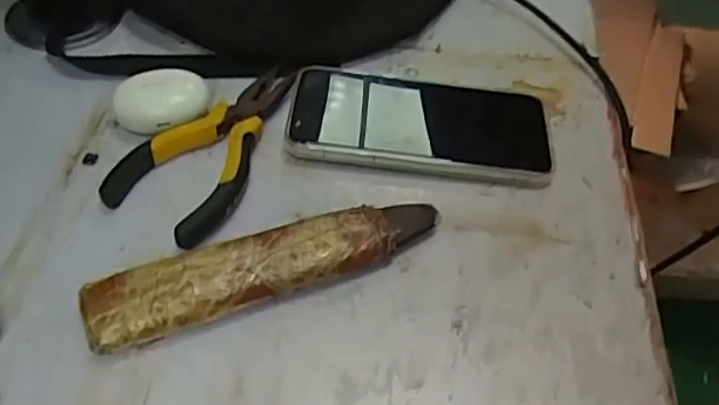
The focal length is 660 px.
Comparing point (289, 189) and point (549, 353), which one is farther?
point (289, 189)

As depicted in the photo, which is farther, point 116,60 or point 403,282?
point 116,60

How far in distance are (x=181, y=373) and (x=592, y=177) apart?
265mm

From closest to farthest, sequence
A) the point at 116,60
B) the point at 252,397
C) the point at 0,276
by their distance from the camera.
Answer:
the point at 252,397, the point at 0,276, the point at 116,60

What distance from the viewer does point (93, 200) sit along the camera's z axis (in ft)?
1.216

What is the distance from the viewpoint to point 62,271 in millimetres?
340

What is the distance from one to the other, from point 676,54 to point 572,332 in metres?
1.191

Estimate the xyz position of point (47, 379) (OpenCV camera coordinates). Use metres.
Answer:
(-0.145, 0.082, 0.298)

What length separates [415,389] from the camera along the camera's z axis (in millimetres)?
309

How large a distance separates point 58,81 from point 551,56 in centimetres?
35.3

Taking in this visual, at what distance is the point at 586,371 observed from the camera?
1.049ft

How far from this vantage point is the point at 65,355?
12.09 inches

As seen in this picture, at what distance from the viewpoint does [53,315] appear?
320mm

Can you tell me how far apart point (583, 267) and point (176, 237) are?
219 mm

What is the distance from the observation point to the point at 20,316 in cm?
31.8

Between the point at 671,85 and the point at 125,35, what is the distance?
1.224m

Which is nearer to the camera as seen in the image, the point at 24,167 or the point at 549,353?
the point at 549,353

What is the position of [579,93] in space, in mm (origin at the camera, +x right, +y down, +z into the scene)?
(152, -76, 464)

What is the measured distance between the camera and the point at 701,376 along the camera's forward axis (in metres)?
1.223

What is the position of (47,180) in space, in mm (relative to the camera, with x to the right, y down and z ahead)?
(-186, -13, 381)

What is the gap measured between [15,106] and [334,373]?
10.89 inches

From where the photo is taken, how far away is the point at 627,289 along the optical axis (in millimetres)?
356

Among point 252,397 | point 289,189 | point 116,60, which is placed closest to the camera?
point 252,397
